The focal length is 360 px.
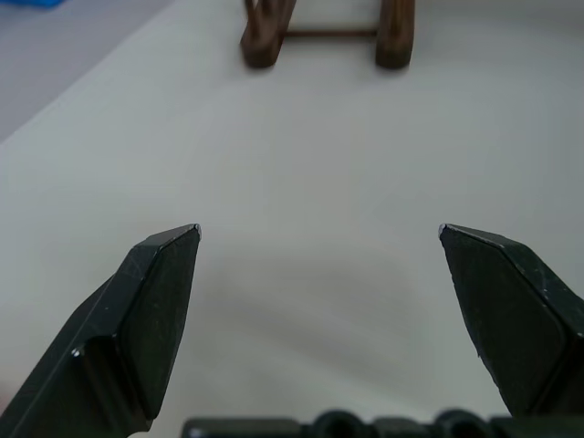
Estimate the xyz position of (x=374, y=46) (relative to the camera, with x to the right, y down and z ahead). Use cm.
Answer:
(6.4, -13.3, 27.4)

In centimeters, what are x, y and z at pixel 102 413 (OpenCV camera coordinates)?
(-3.2, 3.3, 6.0)

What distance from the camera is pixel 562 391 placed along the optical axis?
62 mm

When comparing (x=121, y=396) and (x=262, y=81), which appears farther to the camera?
(x=262, y=81)

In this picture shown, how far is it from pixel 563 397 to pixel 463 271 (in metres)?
0.034

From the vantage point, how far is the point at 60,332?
61 millimetres

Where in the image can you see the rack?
[318, 36]

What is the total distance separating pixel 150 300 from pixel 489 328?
0.072 metres

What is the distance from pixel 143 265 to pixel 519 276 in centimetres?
7.4

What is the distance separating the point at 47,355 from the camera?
0.058 m

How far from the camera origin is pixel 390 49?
246 millimetres

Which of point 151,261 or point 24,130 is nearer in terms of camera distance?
point 151,261

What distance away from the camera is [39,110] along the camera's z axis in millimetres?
290

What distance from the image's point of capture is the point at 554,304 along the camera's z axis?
63 mm

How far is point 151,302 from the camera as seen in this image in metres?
0.069

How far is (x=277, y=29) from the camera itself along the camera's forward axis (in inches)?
10.76
